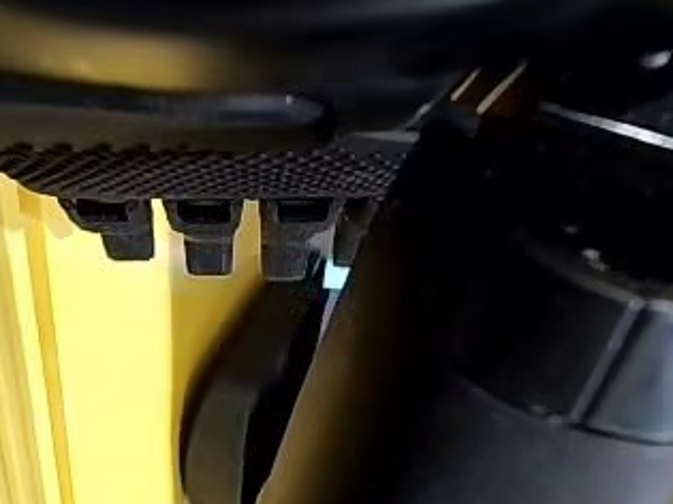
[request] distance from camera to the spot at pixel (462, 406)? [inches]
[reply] It's about 2.9 inches away.
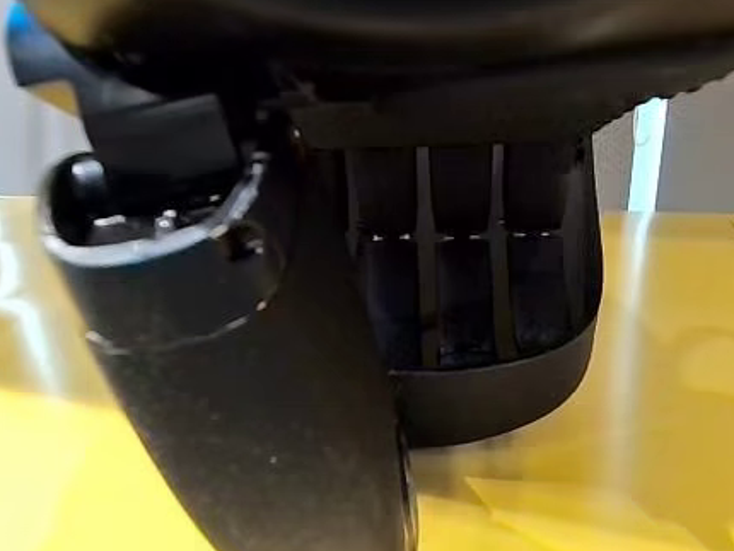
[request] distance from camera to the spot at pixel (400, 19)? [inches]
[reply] It's about 2.0 inches away.
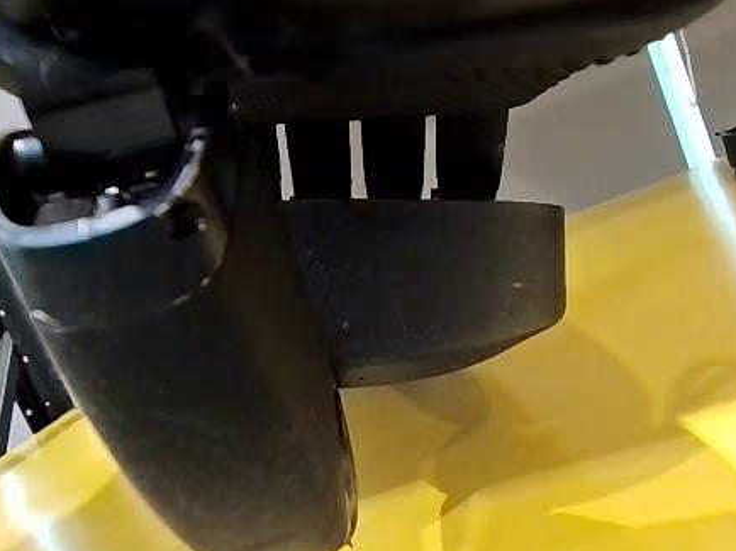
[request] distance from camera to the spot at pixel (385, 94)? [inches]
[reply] It's about 2.7 inches away.
